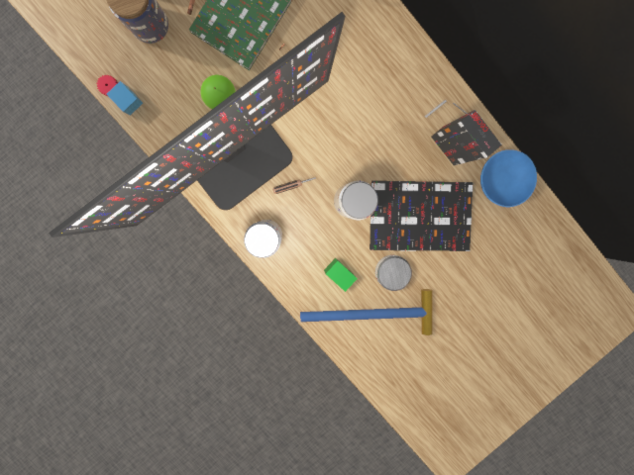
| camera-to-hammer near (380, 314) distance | 103 cm |
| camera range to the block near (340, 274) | 98 cm |
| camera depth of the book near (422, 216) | 103 cm |
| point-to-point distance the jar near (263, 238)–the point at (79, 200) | 114 cm |
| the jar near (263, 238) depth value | 88 cm |
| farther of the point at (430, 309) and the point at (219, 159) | the point at (430, 309) |
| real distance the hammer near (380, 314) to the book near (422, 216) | 26 cm |
